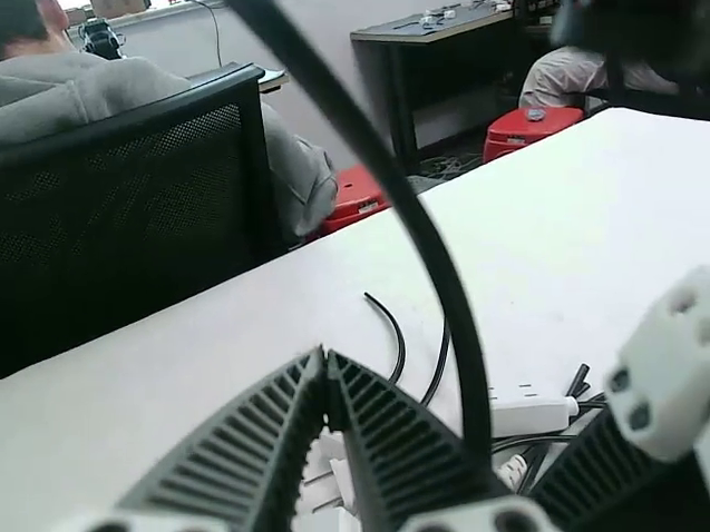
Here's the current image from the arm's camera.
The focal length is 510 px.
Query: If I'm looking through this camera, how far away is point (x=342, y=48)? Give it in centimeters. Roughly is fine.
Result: It's 226 centimeters away.
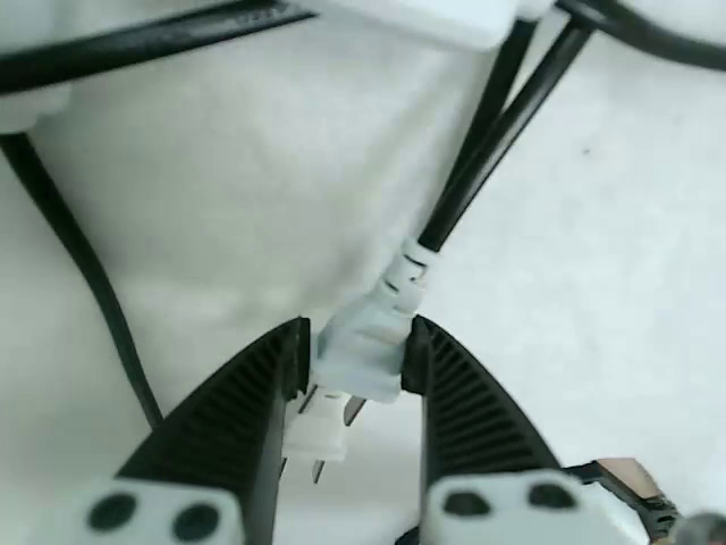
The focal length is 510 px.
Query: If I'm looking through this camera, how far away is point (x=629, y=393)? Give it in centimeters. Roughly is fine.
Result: It's 19 centimeters away.
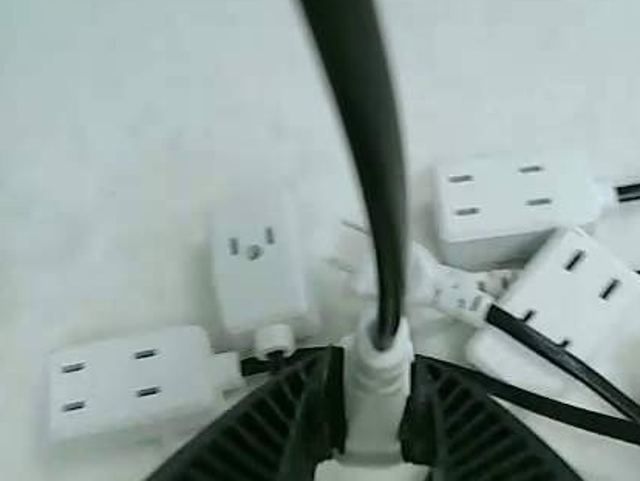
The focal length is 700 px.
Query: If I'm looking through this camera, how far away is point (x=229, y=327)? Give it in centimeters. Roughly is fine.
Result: It's 21 centimeters away.
